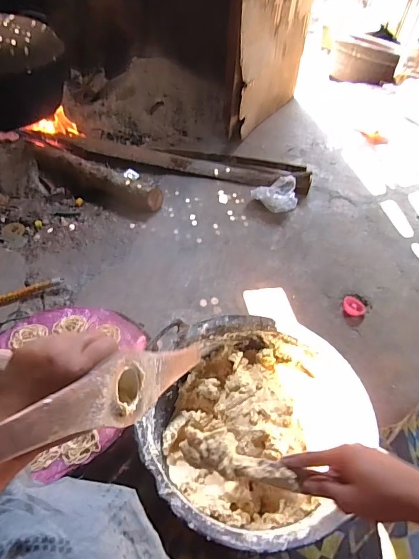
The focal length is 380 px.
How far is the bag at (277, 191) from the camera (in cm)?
137.2
